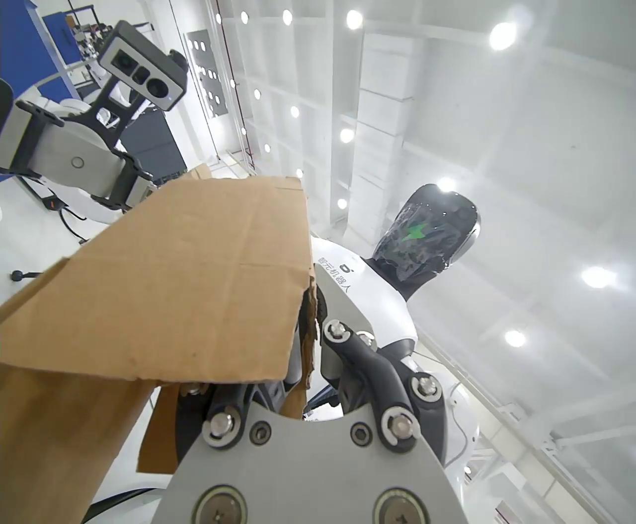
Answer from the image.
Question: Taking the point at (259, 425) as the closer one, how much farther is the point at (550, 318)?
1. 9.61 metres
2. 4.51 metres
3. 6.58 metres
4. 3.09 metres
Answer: 4

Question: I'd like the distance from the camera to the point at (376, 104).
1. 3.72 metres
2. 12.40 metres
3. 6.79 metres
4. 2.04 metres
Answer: 1

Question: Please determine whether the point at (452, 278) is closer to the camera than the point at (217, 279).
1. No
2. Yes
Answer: 1

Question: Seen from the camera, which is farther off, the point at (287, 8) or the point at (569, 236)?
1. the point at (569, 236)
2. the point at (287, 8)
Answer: 2

